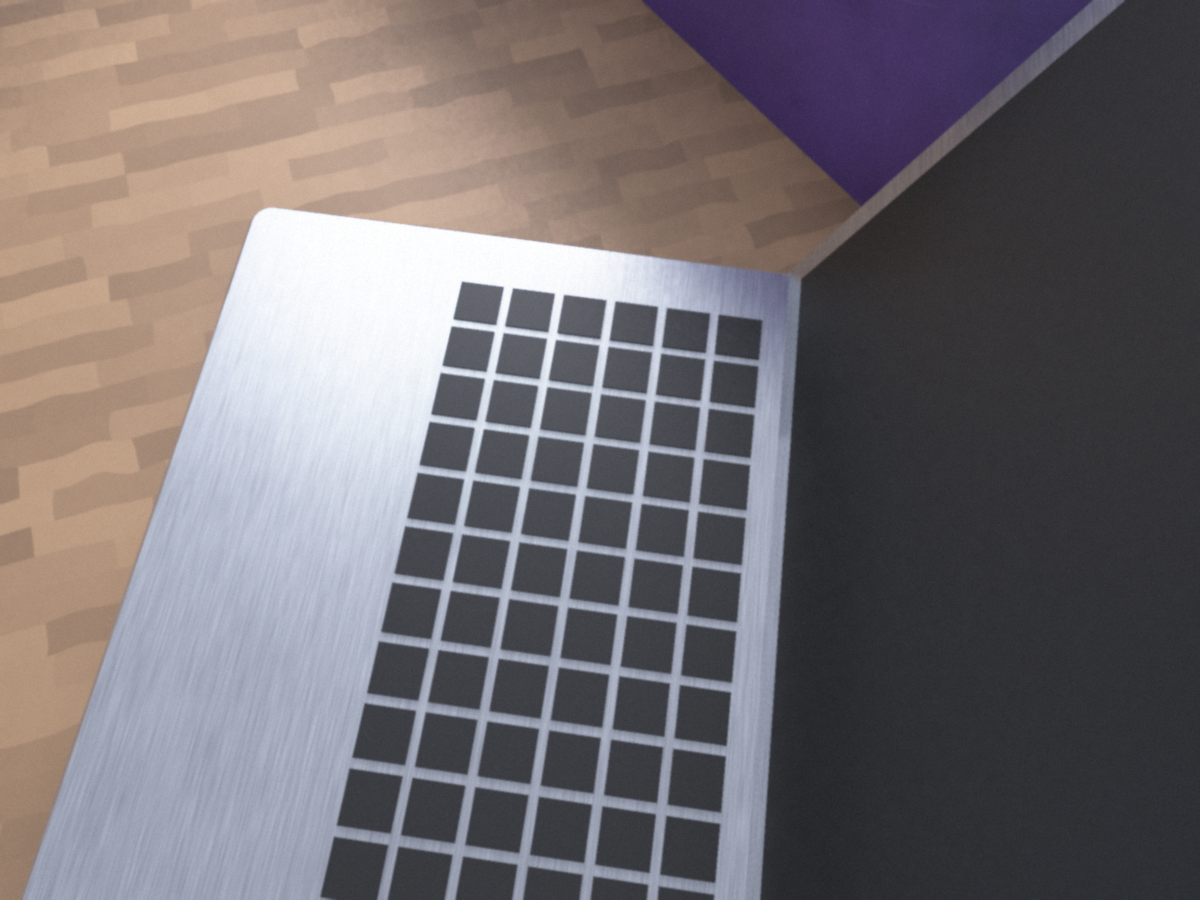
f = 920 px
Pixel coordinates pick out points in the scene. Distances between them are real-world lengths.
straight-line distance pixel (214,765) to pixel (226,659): 31 millimetres
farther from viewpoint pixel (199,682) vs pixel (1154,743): pixel (199,682)
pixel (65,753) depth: 286 millimetres
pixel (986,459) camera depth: 215 millimetres
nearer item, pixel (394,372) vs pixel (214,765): pixel (214,765)
